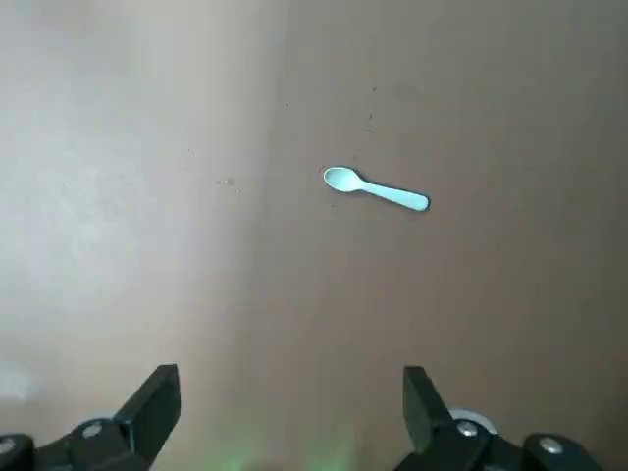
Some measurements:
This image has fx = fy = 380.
Q: What's the remaining forward stroke to the spoon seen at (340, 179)?
A) 4.5 inches B) 15.9 inches C) 8.4 inches D) 2.4 inches
A: B)
Q: Work out how much the end effector should move sideways and vertically to point at the spoon.
A) right by 1.7 inches, then down by 3.6 inches B) left by 1.7 inches, then up by 3.6 inches C) left by 1.7 inches, then down by 3.6 inches D) right by 1.7 inches, then up by 3.6 inches
A: D)
